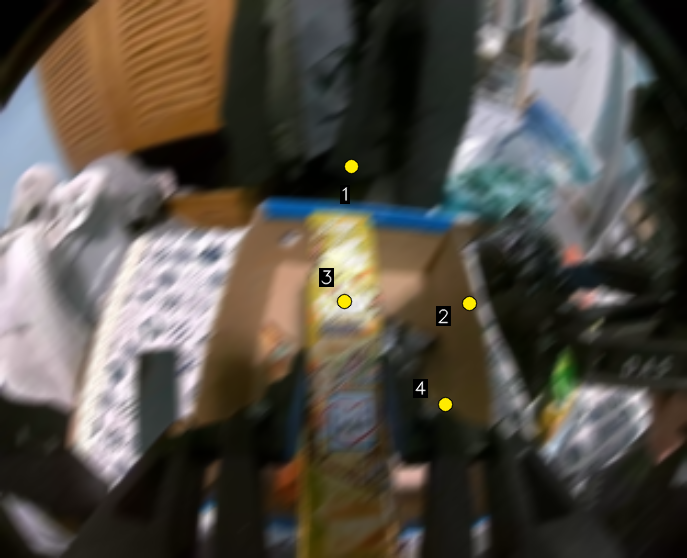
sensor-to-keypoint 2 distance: 23 cm
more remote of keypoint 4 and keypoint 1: keypoint 1
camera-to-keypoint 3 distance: 13 cm
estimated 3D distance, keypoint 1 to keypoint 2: 46 cm
